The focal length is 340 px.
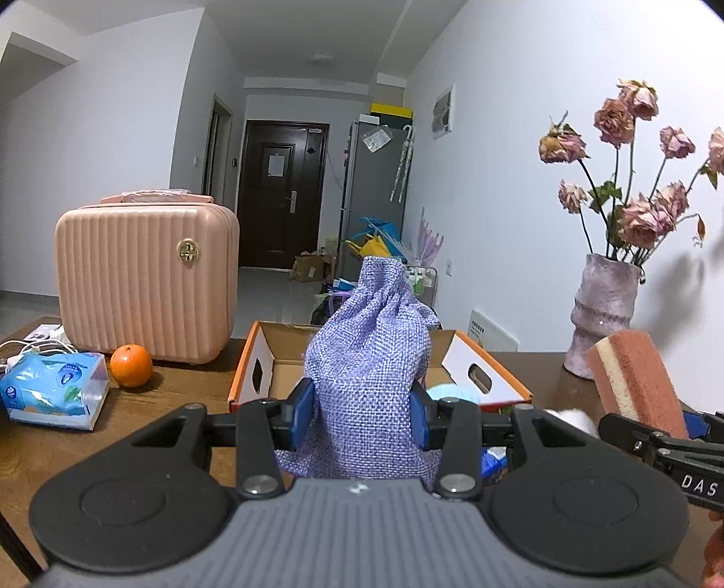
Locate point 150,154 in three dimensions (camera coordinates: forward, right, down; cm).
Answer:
(211.6, -166.5, -117.1)

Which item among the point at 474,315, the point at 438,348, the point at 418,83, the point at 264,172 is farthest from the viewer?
the point at 264,172

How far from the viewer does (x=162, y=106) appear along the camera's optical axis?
2.008m

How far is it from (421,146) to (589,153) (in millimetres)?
1976

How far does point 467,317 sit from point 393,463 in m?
1.598

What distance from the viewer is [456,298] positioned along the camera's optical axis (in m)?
1.783

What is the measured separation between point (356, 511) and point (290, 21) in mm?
3439

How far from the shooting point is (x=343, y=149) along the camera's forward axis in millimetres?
4388

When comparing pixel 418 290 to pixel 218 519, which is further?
pixel 418 290

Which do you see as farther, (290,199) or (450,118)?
(290,199)

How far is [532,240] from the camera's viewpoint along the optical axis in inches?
44.49

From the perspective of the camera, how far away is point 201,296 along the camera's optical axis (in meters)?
0.422

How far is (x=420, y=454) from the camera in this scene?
0.131m

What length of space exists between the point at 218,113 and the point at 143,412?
3875 millimetres

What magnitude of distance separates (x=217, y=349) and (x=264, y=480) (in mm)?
445

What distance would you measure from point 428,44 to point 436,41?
0.188m

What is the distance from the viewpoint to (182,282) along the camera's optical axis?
412 mm

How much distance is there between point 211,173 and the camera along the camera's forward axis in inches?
134.63

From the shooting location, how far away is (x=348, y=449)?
132mm

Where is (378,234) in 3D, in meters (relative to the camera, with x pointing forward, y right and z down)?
(2.666, 0.145, -0.548)

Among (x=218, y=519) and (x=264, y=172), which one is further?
(x=264, y=172)

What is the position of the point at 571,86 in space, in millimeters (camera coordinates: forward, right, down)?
(797, 711, -730)

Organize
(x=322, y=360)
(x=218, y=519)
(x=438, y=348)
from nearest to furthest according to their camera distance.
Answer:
1. (x=218, y=519)
2. (x=322, y=360)
3. (x=438, y=348)
